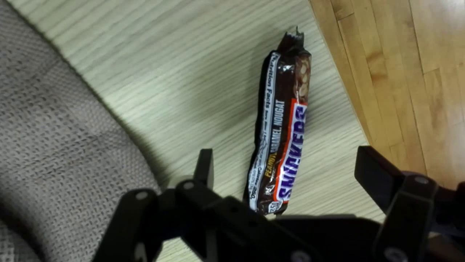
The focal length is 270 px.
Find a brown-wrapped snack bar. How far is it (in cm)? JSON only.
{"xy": [284, 78], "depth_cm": 15.8}
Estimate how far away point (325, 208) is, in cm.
22.8
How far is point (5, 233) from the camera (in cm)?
18.4
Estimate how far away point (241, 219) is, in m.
0.088
